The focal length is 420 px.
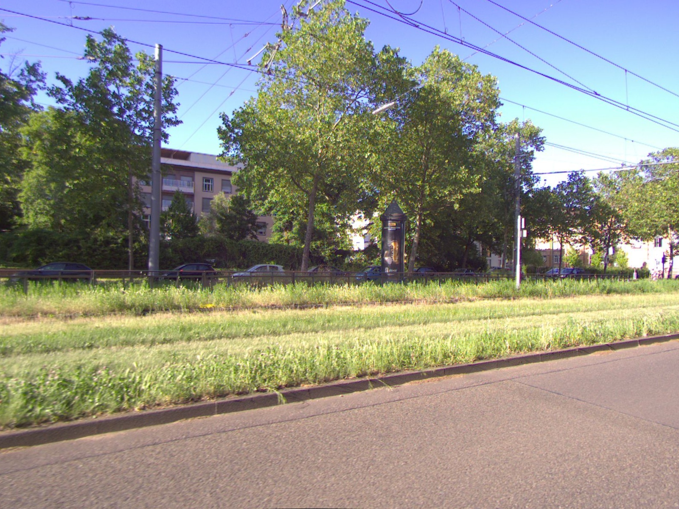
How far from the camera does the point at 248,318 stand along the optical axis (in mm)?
8992

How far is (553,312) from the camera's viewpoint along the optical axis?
37.4 feet

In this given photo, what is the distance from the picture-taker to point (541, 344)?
22.8 feet

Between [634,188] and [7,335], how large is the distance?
53692mm

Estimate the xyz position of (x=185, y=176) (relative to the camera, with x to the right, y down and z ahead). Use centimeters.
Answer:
(-2725, -1322, 7260)

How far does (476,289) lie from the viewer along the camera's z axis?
16.5 m

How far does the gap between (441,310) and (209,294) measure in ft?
20.4

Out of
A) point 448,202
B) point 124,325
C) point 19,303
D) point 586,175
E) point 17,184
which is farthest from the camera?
point 17,184

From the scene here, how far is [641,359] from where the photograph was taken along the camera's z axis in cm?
677

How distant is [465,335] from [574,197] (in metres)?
38.9

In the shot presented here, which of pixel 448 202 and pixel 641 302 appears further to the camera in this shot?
pixel 448 202

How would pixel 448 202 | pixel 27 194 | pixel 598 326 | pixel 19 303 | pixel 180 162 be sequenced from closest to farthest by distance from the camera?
pixel 598 326 → pixel 19 303 → pixel 448 202 → pixel 27 194 → pixel 180 162

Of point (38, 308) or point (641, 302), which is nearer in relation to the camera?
point (38, 308)

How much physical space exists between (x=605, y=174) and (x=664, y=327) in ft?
145

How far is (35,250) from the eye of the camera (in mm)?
29979

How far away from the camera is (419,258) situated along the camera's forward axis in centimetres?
5130

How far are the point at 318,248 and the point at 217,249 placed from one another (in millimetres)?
11989

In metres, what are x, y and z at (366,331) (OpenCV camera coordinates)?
(0.49, 1.36, 7.66)

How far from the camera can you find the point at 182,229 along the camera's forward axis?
171 feet

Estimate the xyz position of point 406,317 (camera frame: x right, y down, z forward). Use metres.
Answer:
(1.50, 1.36, 9.57)

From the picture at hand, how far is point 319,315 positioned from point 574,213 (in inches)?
1727

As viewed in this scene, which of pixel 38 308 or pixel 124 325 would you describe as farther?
pixel 38 308

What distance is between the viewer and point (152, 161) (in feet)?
69.0
